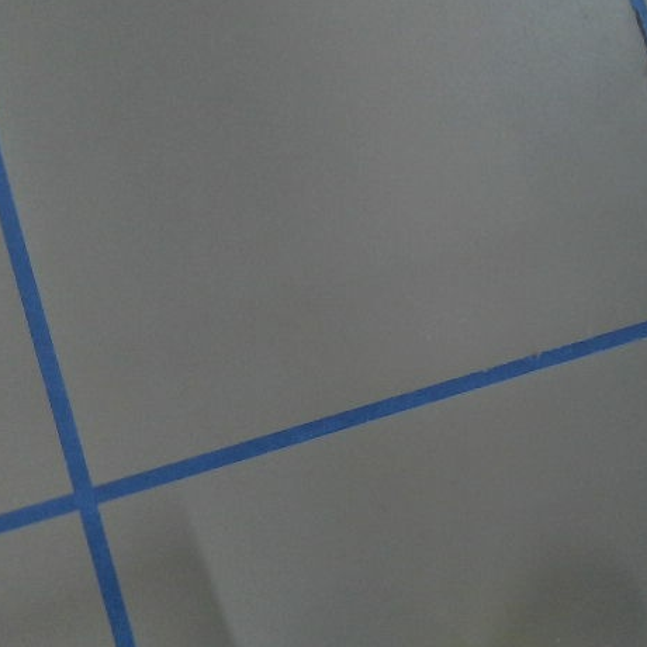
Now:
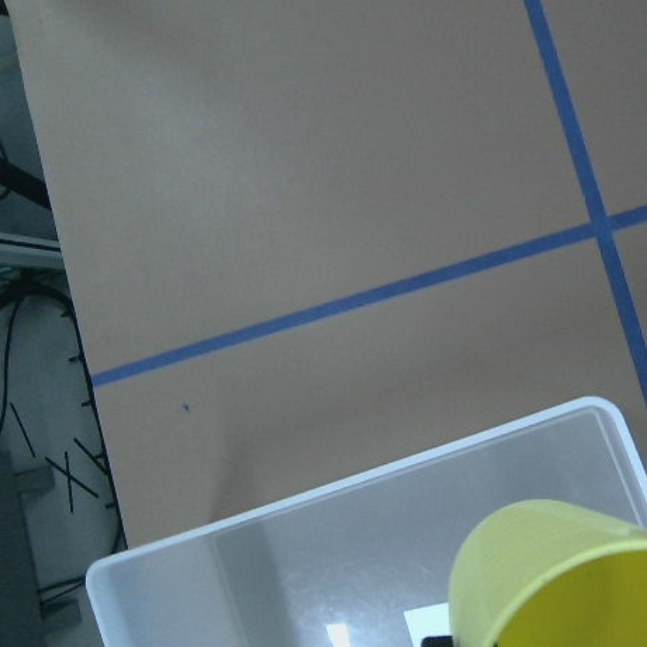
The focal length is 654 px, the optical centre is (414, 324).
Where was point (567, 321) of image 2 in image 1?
[44, 610]
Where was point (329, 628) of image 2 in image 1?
out of view
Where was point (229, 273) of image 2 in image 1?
out of view
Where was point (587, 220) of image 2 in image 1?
[69, 490]
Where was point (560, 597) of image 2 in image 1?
out of view
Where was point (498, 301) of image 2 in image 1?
out of view
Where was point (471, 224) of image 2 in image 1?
out of view
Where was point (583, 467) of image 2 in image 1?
out of view
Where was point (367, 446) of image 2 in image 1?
out of view
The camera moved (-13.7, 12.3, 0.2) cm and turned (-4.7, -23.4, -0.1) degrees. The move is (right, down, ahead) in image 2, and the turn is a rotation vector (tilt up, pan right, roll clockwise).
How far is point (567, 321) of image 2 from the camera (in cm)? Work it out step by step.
In image 1: (44, 610)
Lens distortion: small
Corrected for the turn = (44, 610) rotated by (4.7, 23.4, 0.1) degrees = (349, 517)
Parallax in x = 349 - 567 = -218 px
Pixels from centre = 349 - 414 = -65 px
Depth = (focal length * move right - pixels from centre * move ahead) / parallax = (654 * (-13.7) - (-65) * 0.2) / (-218) = (-8959.8 - (-13)) / (-218) = -8946.8 / (-218) = 41.0 cm
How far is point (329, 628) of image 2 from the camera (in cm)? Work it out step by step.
In image 1: out of view, so can't triangulate
Depth: about 44.7 cm
